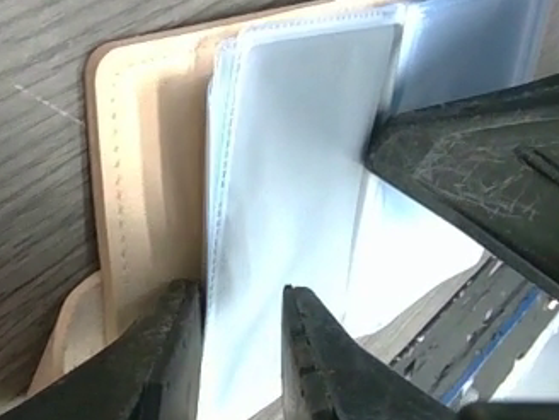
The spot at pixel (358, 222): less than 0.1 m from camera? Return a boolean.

False

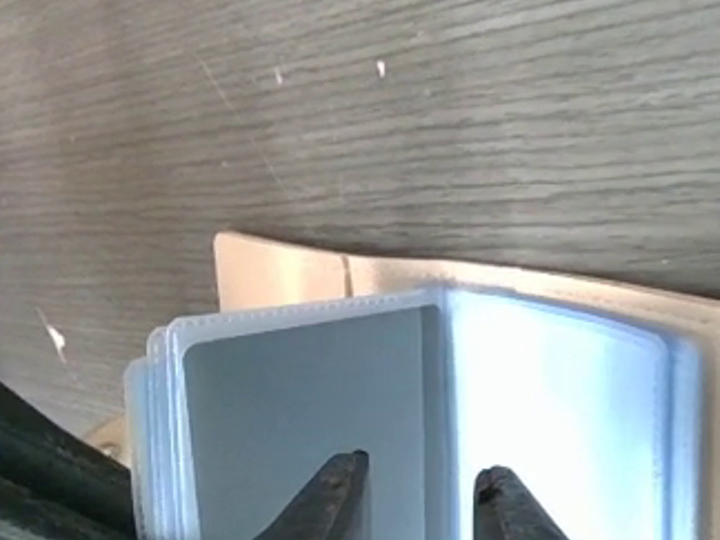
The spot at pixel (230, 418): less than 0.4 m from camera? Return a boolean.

True

